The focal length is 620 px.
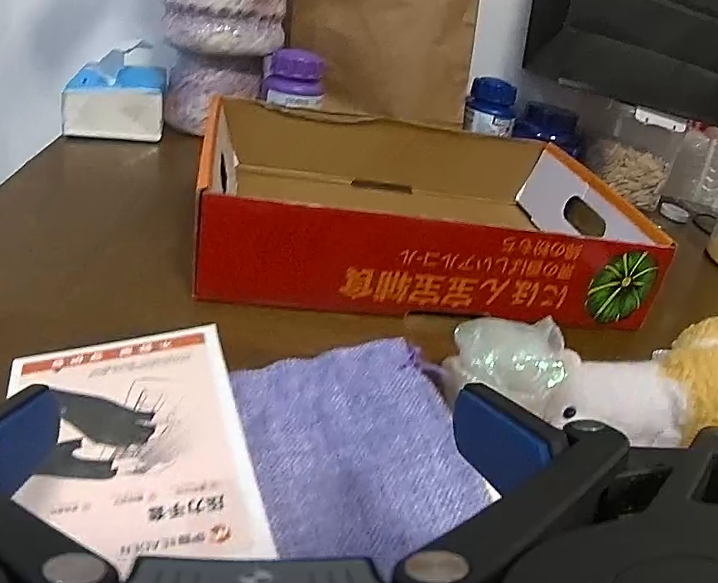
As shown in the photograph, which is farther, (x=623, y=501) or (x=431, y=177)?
(x=431, y=177)

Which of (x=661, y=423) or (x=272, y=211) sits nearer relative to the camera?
(x=661, y=423)

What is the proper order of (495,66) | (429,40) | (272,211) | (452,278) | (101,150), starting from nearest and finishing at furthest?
(272,211) → (452,278) → (101,150) → (429,40) → (495,66)

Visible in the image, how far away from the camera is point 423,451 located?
218 millimetres

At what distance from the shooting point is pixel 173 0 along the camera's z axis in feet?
1.78

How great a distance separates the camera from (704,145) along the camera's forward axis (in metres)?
0.76

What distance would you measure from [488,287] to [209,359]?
19.6 cm

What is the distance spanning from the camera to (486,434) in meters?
0.13

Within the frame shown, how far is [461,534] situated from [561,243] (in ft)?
1.07

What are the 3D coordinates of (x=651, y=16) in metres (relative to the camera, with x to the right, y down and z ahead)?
(0.333, -0.286, 0.576)

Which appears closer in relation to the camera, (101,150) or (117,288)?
(117,288)

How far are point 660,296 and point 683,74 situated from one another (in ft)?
0.95

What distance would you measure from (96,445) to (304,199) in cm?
34.5

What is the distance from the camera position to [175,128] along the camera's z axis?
0.62 m

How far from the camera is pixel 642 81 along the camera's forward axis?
0.61 m

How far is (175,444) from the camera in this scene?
0.678 feet

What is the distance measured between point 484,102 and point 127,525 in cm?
61.3

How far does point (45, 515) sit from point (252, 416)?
9.5 cm

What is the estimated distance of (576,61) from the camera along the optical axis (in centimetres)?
59.6

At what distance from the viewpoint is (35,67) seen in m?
0.67

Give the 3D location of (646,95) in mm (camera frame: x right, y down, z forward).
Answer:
(329, -207, 613)

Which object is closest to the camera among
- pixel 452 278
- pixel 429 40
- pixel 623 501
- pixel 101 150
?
pixel 623 501

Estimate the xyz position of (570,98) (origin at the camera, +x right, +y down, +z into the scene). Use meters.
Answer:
(0.271, -0.232, 0.716)
